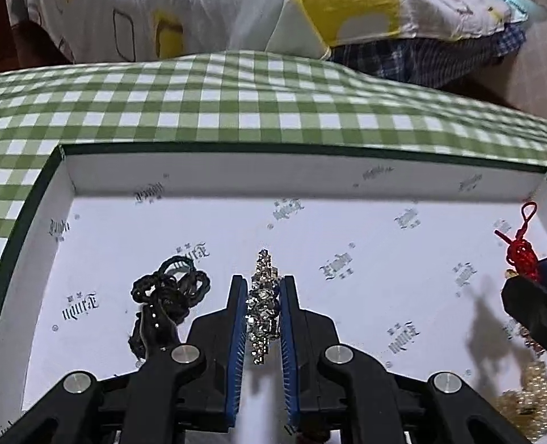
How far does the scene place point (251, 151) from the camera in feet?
0.571

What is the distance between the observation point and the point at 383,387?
6.9 centimetres

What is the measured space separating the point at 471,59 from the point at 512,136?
2.516ft

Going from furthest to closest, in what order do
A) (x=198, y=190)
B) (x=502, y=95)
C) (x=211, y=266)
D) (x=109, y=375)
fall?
(x=502, y=95)
(x=198, y=190)
(x=211, y=266)
(x=109, y=375)

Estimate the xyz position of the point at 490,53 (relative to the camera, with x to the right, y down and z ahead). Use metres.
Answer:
(0.774, -0.579, 0.955)

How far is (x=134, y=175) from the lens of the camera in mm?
175

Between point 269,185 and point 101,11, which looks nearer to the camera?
point 269,185

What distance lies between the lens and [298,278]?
0.165m

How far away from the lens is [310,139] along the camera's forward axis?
23.3cm

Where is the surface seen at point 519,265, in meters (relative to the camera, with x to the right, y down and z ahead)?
(0.112, 0.022, 0.130)

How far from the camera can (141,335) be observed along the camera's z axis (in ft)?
0.416

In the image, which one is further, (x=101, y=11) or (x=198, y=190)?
(x=101, y=11)

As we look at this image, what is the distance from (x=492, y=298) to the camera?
16.6 cm

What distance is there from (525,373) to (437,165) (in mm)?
132

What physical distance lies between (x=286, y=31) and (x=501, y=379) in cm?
35.5

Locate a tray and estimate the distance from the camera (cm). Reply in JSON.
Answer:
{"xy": [207, 167], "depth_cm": 17.8}

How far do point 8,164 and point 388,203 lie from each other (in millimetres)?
252

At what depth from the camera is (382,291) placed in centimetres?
16.4
